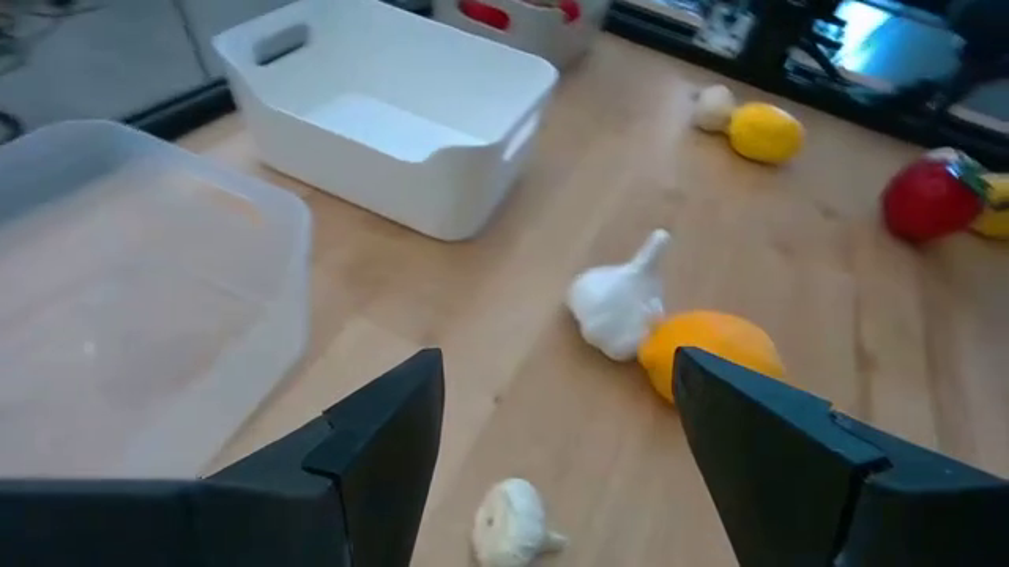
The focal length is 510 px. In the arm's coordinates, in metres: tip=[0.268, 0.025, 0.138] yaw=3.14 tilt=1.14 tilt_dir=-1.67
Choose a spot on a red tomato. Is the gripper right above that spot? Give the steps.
Red tomato: at (934, 205)
Spot straight below the gripper: below the image
Error right in the image ≈ 0.350 m
Error up in the image ≈ 0.265 m
Image right, in the arm's axes = (cos(yaw), sin(yaw)) = (cos(3.14), sin(3.14)) = (-1.000, 0.002)
Image up, in the arm's axes = (-sin(yaw), cos(yaw)) = (-0.002, -1.000)
Move = error right × image right + error up × image up = 0.350 × (-1.000, 0.002) + 0.265 × (-0.002, -1.000) = (-0.351, -0.264) m
New position = tip + move = (0.268, 0.025) + (-0.351, -0.264) = (-0.083, -0.239) m
Length of the move = √((-0.351)² + (-0.264)²) = 0.439 m
Lined up (within 0.02 m)? 0.439 ≥ 0.02, so no
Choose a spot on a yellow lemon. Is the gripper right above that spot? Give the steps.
Yellow lemon: at (765, 131)
Spot straight below the gripper: below the image
Error right in the image ≈ 0.243 m
Error up in the image ≈ 0.358 m
Image right, in the arm's axes = (cos(yaw), sin(yaw)) = (cos(3.14), sin(3.14)) = (-1.000, 0.002)
Image up, in the arm's axes = (-sin(yaw), cos(yaw)) = (-0.002, -1.000)
Move = error right × image right + error up × image up = 0.243 × (-1.000, 0.002) + 0.358 × (-0.002, -1.000) = (-0.244, -0.358) m
New position = tip + move = (0.268, 0.025) + (-0.244, -0.358) = (0.024, -0.333) m
Length of the move = √((-0.244)² + (-0.358)²) = 0.433 m
Lined up (within 0.02 m)? 0.433 ≥ 0.02, so no
